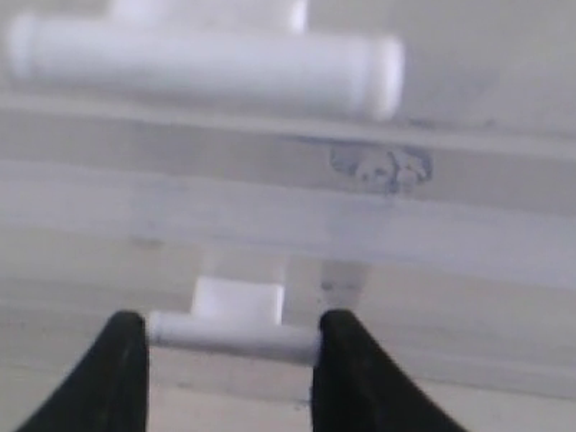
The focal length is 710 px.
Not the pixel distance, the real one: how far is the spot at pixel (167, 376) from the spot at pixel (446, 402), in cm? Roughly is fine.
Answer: 8 cm.
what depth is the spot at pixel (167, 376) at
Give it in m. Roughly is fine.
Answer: 0.09 m.
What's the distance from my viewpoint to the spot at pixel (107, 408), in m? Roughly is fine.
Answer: 0.08 m.
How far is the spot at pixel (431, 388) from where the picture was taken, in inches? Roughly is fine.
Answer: 6 in.
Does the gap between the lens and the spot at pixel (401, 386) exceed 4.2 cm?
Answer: Yes.
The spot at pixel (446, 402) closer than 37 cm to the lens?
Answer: Yes.
